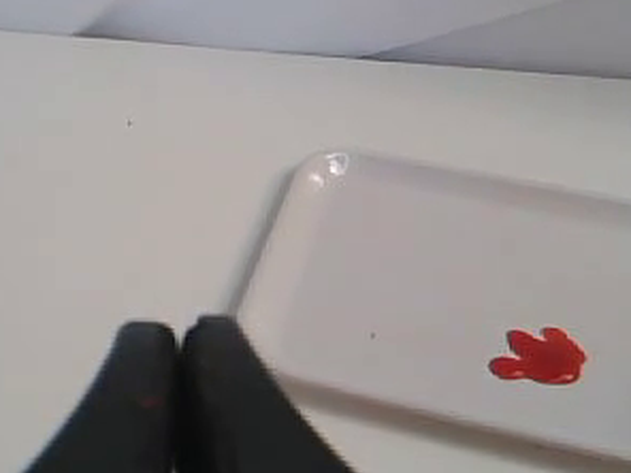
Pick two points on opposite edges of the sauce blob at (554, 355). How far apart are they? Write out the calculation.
Actual size ≈ 3.2 cm
Endpoints: (506, 355), (585, 355)
Size in pixels = 585 - 506 = 79 px
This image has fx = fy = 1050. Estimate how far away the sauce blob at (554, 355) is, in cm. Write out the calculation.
Distance = focal length * actual size / size in pixels = 1050 * 3.2 / 79 = 42.5 cm
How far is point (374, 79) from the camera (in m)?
0.639
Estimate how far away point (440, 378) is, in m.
0.409
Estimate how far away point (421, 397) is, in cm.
40.0
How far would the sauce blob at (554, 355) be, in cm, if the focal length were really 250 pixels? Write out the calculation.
Distance = focal length * actual size / size in pixels = 250 * 3.2 / 79 = 10.1 cm
